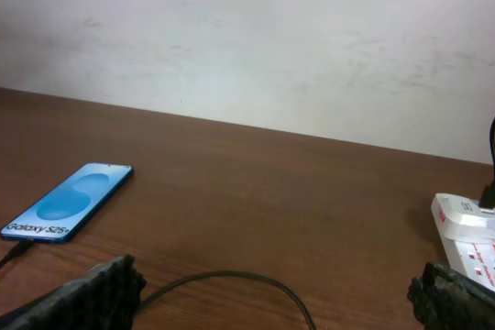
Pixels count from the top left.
depth at the white socket strip: 31.1 centimeters
the white socket strip offset from gripper (L/R): 21.3 centimeters to the right
